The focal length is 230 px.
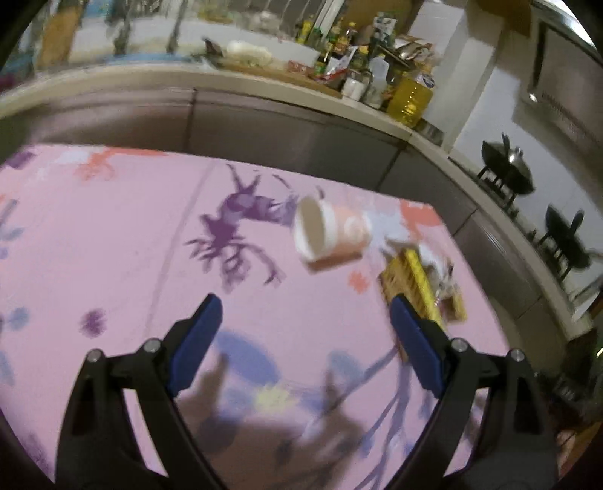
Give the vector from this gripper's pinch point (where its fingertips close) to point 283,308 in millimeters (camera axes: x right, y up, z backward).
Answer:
(-21, -34, -92)

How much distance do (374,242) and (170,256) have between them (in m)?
0.283

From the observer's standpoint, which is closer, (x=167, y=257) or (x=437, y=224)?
(x=167, y=257)

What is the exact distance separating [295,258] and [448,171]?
27.33 inches

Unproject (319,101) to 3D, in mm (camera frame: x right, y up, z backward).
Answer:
(39, 363, -538)

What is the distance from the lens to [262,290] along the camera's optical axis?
22.7 cm

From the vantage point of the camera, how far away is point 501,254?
0.532 metres

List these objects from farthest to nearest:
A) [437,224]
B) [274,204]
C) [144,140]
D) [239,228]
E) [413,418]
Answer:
1. [437,224]
2. [144,140]
3. [274,204]
4. [239,228]
5. [413,418]

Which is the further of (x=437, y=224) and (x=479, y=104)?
(x=479, y=104)

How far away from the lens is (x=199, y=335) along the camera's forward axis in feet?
0.275

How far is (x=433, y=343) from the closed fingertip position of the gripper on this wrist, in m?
0.076

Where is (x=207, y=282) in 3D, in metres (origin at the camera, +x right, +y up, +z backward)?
(-0.095, -0.043, -0.208)

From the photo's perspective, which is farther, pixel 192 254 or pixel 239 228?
pixel 239 228

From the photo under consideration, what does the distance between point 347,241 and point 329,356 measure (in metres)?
0.128

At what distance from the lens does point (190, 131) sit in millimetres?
447

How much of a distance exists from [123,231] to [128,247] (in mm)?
26

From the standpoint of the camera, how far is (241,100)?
45.2cm

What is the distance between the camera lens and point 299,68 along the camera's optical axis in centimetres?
77.8

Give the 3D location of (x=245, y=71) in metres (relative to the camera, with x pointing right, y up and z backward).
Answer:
(-0.145, 0.406, -0.446)

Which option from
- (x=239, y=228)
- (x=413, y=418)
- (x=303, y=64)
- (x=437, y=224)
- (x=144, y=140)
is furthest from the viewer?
(x=303, y=64)

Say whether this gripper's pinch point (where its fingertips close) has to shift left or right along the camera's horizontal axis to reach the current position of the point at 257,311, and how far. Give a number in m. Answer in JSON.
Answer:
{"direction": "left", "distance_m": 0.044}

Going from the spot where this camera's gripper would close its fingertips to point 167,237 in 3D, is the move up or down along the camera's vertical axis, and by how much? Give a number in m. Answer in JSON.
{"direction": "up", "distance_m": 0.036}

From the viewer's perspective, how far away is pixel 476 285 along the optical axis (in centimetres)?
38.1

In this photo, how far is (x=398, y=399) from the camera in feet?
0.611

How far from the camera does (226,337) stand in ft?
0.591

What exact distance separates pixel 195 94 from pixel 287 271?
16.92 inches

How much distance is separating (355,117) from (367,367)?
65.5 centimetres
